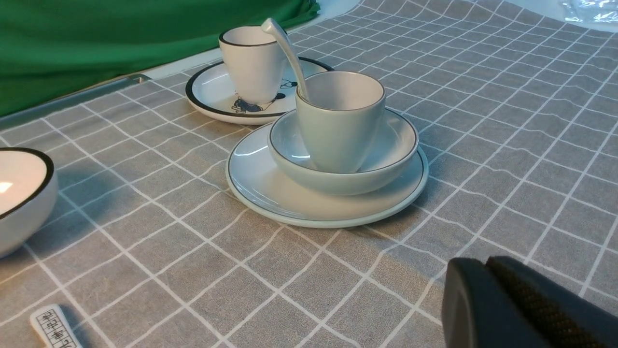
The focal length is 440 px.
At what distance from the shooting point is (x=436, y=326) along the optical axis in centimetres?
27.4

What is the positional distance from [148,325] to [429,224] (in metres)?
0.221

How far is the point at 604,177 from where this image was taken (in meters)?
0.401

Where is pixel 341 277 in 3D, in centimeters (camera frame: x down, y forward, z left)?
(7.0, 31.0, -2.2)

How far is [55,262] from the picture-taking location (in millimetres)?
328

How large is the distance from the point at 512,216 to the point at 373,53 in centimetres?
40.0

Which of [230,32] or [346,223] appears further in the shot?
[230,32]

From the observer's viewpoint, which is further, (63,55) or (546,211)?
(63,55)

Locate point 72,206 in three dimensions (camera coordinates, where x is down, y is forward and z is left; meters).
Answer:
(0.024, 0.382, 0.207)

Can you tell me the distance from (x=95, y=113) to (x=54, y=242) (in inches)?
8.91

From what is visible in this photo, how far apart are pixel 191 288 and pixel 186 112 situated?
28.1 cm

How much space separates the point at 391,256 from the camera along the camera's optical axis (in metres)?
0.315

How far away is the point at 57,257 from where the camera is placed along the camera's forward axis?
332mm

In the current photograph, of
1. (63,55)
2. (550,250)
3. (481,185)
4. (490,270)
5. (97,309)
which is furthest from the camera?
(63,55)

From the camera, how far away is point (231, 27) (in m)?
0.728

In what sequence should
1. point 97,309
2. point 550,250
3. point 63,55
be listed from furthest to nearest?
point 63,55
point 550,250
point 97,309

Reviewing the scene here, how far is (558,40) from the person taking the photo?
71.3 cm

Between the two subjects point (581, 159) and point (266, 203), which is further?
point (581, 159)

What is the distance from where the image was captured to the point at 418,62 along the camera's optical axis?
25.53 inches

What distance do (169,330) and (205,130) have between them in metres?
0.259

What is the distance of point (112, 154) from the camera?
0.451 m

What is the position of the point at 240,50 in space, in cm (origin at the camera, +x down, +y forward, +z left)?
(-13.9, 47.2, 7.5)

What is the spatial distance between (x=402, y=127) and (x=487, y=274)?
0.978 ft
